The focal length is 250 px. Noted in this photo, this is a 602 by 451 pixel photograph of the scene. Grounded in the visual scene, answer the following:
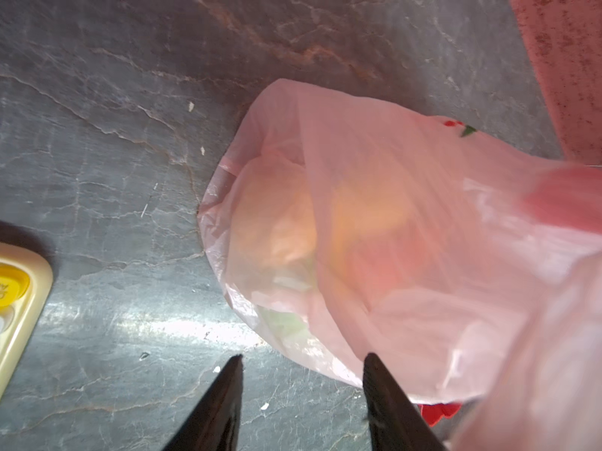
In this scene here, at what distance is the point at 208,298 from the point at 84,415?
11.1 cm

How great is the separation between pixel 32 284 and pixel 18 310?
1.4cm

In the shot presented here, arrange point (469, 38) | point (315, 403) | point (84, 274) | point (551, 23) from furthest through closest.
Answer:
point (551, 23) > point (469, 38) > point (315, 403) > point (84, 274)

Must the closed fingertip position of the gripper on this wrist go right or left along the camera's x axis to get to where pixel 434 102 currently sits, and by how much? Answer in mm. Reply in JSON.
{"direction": "right", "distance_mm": 172}

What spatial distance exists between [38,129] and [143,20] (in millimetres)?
87

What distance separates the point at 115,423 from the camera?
0.200m

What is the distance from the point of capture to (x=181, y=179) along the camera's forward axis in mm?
190

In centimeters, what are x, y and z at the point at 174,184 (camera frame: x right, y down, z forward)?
(-9.3, -2.8, 18.8)

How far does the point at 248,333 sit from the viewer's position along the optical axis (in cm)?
24.6

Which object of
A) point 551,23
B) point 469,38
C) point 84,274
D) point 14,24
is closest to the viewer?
point 14,24

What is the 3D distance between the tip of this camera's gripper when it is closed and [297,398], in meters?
0.247

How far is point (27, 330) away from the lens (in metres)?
0.149

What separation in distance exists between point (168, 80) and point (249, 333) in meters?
0.207

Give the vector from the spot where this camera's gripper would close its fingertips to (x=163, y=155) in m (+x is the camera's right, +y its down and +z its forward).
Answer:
(-0.098, -0.097, 0.087)

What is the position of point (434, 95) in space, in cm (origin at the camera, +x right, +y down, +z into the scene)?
(17.2, -15.7, 32.4)

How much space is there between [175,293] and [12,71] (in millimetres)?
154

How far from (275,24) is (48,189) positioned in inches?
7.56

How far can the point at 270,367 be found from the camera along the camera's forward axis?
26.9 cm

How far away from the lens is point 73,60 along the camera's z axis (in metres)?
0.148

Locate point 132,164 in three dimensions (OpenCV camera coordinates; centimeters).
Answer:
(-11.4, -3.8, 17.3)

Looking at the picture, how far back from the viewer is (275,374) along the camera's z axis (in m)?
0.274

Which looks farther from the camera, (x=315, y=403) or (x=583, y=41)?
(x=583, y=41)

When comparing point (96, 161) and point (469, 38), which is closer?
point (96, 161)

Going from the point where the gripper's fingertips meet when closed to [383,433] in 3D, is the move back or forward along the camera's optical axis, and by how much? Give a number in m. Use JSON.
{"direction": "back", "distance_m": 0.019}

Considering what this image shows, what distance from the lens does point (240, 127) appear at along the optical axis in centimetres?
20.4

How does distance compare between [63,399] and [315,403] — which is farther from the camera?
[315,403]

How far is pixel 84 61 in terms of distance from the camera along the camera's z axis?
15.1cm
